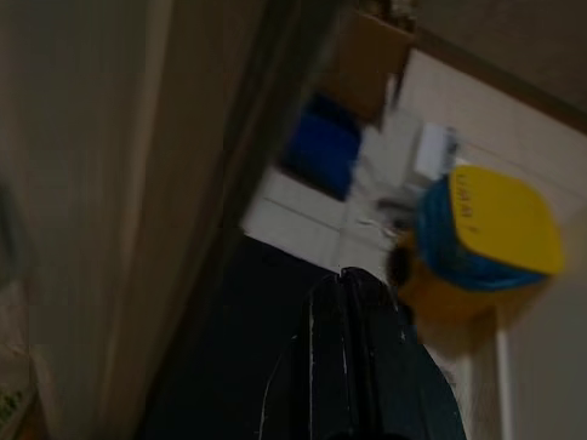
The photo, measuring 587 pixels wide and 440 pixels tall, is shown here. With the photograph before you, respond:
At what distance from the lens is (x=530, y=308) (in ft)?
3.04

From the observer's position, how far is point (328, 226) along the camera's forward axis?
3.515ft

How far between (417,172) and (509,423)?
564mm

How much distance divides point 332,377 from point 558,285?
37.14 inches

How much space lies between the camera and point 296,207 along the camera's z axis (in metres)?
1.08

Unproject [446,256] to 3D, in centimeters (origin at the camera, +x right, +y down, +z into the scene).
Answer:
(27.9, 6.6, 88.7)

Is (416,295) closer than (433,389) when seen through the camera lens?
No

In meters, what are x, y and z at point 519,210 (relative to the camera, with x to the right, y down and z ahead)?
(0.434, -0.019, 0.929)

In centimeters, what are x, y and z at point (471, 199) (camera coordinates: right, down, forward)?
(33.3, -3.9, 90.8)

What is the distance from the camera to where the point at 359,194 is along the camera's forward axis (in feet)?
3.78

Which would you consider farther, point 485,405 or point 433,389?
point 485,405

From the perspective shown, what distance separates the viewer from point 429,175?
1159 millimetres

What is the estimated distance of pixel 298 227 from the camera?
104.5 cm

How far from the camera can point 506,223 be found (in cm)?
90.0

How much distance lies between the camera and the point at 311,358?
0.08m

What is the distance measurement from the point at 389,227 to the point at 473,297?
25.3cm

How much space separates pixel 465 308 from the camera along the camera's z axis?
0.98m

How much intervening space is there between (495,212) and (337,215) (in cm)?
33.8

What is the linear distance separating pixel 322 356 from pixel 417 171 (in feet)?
3.71

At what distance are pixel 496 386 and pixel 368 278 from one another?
0.95 meters
